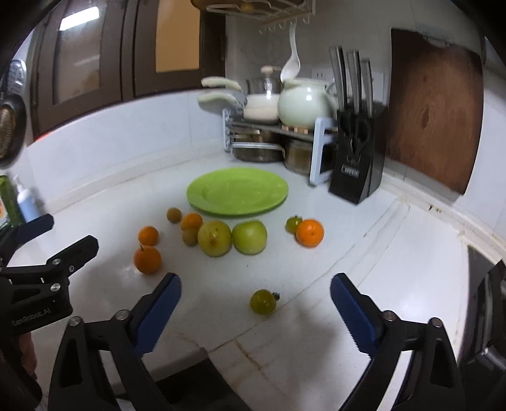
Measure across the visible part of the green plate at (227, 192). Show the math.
Real size ≈ 21.7 cm
Opposite edges: (187, 191), (287, 191)
Size in pixels = 287 − 187 = 100 px
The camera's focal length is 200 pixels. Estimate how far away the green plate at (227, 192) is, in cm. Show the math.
Depth = focal length × real size / size in pixels = 200 × 21.7 / 100 = 43.4 cm
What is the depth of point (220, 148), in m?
0.697
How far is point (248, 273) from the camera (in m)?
0.251
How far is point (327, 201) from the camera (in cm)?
40.8
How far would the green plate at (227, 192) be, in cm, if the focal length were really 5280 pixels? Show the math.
Depth = focal length × real size / size in pixels = 5280 × 21.7 / 100 = 1145.8 cm
